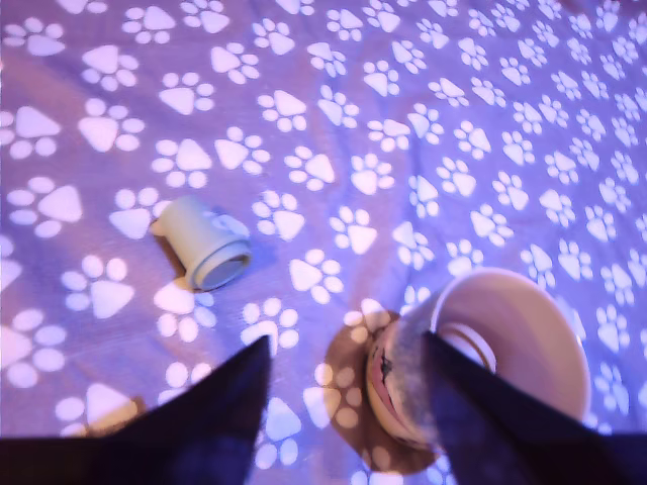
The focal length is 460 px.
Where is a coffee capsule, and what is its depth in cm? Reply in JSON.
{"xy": [204, 243], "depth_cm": 22.1}
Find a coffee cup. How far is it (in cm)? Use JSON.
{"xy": [505, 348], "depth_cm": 24.4}
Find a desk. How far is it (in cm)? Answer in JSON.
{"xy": [527, 121], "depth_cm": 39.0}
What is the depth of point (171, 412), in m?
0.085
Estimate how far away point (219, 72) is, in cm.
29.7
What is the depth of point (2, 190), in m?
0.223
